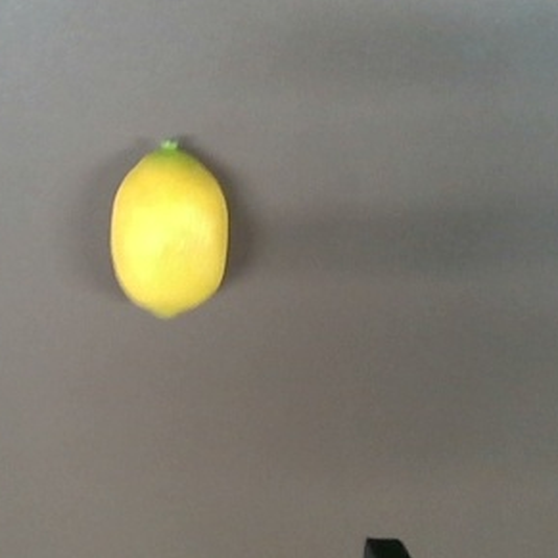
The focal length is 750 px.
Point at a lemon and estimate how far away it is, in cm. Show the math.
Position in the image: (169, 231)
Edge pixels: (168, 140), (168, 317)
Apparent size = 317 - 140 = 177 px
Actual size ≈ 9.4 cm
Distance from the camera = focal length × actual size / apparent size = 750 × 9.4 / 177 = 39.8 cm
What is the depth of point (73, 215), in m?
0.431
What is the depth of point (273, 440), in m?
0.486
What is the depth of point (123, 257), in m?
0.388
